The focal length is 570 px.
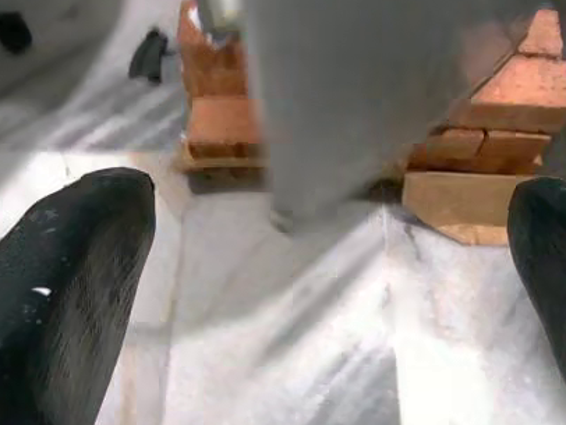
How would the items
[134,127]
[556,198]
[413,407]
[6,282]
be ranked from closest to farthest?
[6,282] < [556,198] < [413,407] < [134,127]

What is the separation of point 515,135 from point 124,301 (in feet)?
2.583

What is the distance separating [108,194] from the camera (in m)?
0.084

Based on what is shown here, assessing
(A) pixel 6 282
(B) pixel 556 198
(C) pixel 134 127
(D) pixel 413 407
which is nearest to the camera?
(A) pixel 6 282

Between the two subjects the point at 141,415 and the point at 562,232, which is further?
the point at 141,415

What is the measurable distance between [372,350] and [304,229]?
0.203 m

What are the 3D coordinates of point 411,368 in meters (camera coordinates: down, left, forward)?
(0.209, -0.174, 0.773)

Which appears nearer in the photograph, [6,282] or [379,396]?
[6,282]

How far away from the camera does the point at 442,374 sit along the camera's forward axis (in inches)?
30.25

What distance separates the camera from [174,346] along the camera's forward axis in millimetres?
801

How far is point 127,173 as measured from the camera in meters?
0.096

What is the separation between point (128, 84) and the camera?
3.248ft

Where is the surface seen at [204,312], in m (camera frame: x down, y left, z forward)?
(0.141, 0.112, 0.820)

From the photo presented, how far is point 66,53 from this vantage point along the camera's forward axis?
102.7 cm

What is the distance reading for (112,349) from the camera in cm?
8.6

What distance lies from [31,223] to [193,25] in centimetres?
77.6

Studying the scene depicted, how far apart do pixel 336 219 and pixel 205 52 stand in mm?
319

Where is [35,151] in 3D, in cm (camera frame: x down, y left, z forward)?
(-10.3, 41.2, 94.0)

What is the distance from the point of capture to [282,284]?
2.731 feet

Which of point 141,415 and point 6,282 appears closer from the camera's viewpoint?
point 6,282

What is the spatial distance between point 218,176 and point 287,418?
0.377 metres

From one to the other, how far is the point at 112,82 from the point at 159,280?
1.258 feet

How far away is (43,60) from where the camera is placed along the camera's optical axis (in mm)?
1021
